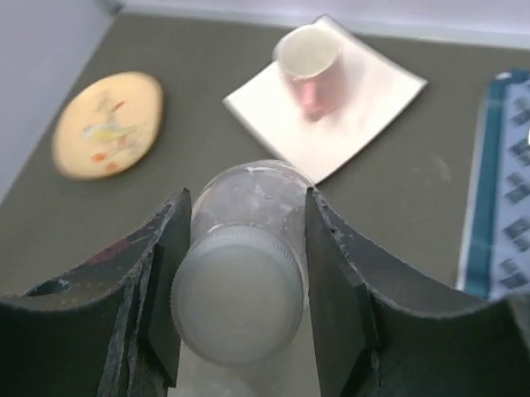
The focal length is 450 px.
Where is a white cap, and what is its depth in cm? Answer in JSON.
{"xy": [237, 283], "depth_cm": 10.9}
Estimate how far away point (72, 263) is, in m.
0.658
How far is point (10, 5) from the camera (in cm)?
76.0
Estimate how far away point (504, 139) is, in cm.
55.8
